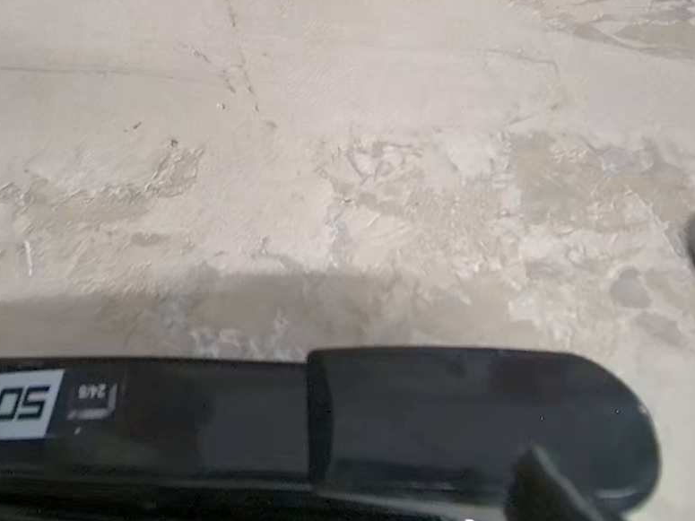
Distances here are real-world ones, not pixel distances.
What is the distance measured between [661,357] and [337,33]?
0.512 ft

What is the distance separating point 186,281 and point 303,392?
0.07 m

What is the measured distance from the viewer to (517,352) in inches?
5.38

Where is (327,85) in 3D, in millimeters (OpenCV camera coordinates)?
(-9, -67, 242)

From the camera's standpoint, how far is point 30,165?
0.19m

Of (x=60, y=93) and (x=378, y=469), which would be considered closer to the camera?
(x=378, y=469)

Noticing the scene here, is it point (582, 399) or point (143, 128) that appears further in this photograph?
point (143, 128)

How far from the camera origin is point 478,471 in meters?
0.13

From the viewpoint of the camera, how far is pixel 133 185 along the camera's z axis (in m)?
0.20

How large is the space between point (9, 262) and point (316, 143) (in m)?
0.12

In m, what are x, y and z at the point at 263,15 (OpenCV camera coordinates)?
(-0.037, -0.102, 0.254)

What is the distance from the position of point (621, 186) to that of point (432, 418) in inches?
6.13

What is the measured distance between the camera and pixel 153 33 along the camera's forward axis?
9.26 inches

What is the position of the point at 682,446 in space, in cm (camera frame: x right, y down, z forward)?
(8.9, 4.5, 20.6)

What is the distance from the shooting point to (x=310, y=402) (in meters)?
0.13

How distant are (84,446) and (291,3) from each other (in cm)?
20.2

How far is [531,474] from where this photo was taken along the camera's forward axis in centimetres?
10.5

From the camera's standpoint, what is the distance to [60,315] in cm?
17.5

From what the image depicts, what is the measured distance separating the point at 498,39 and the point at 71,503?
0.772ft

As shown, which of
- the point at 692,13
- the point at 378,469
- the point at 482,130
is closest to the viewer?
the point at 378,469

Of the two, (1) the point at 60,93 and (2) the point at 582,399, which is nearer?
(2) the point at 582,399

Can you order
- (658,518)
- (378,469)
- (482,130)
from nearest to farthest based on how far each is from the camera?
(378,469), (658,518), (482,130)

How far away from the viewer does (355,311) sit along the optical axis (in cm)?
20.0
